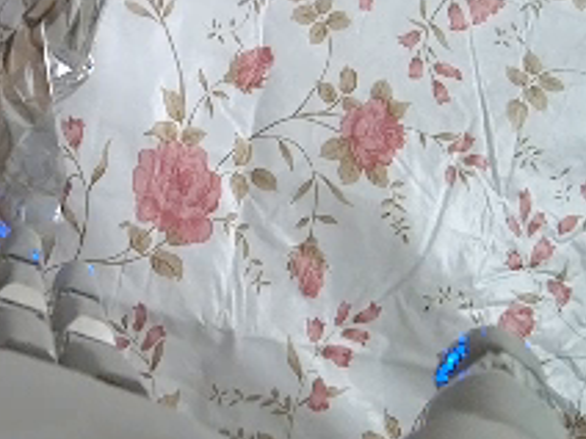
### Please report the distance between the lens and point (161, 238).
51.5 cm.

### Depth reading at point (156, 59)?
51.8 cm.

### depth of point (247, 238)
54.9 cm.

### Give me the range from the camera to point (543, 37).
66.4 cm.

